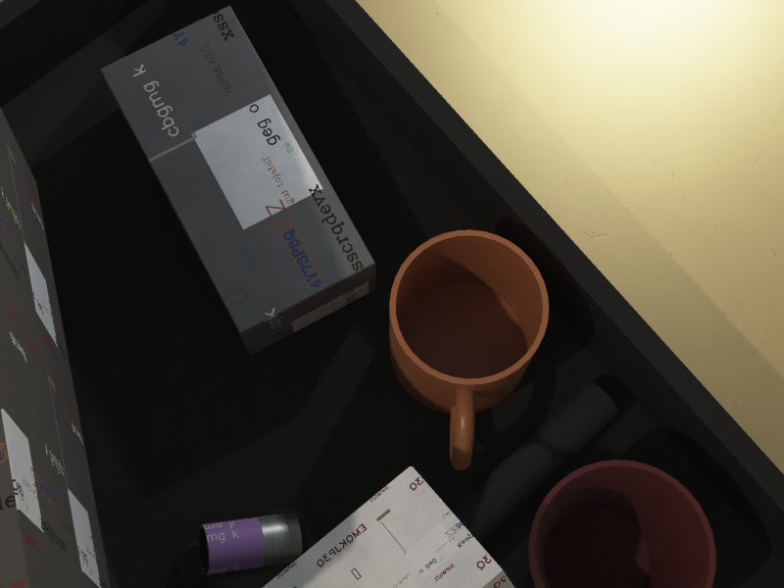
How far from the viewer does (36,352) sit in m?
0.567

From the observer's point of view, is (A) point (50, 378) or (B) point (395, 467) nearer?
(A) point (50, 378)

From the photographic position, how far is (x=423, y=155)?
0.748m

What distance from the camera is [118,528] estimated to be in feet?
2.306

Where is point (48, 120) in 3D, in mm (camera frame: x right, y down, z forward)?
(-205, -104, 762)

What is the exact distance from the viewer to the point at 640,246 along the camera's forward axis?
0.747 m

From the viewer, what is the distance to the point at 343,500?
707 mm

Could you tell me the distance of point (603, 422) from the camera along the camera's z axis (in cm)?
69.8

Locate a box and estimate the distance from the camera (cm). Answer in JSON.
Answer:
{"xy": [241, 179], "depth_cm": 69.4}

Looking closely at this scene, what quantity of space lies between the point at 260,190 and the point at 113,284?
0.368 feet

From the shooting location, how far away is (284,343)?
729mm

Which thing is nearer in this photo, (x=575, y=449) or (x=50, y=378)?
(x=50, y=378)

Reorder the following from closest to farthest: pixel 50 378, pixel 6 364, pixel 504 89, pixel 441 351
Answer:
pixel 6 364
pixel 50 378
pixel 441 351
pixel 504 89

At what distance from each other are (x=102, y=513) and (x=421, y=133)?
0.276m

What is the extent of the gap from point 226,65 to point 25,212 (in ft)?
0.473

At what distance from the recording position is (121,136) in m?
0.759

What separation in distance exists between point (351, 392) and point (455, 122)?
6.39 inches

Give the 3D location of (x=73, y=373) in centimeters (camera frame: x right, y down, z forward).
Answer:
(-18.0, 4.5, 72.4)
